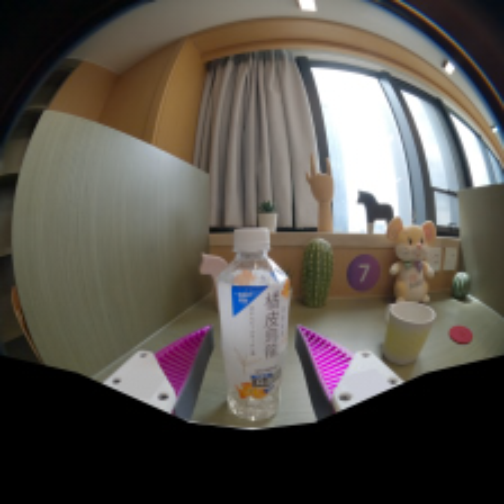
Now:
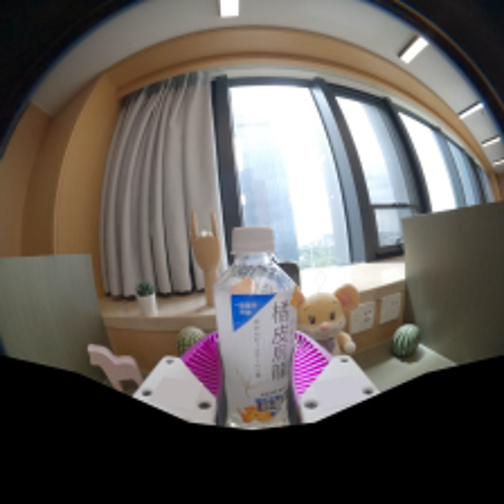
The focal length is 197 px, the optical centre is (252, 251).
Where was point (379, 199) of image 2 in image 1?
[437, 183]
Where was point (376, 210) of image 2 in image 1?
[435, 192]
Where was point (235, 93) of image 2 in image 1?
[316, 73]
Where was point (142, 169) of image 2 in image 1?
[246, 120]
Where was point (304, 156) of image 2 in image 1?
[379, 135]
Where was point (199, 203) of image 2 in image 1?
[301, 155]
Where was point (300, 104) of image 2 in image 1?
[372, 91]
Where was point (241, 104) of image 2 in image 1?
[324, 83]
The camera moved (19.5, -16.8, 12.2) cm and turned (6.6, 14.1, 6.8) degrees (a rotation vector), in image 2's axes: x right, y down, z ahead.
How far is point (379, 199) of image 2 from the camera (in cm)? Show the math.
Match in image 1: (437, 183)
Lens distortion: too large to triangulate
Depth ≈ 107.7 cm
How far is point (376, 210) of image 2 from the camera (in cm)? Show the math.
Match in image 1: (435, 192)
Lens distortion: too large to triangulate
Depth ≈ 104.2 cm
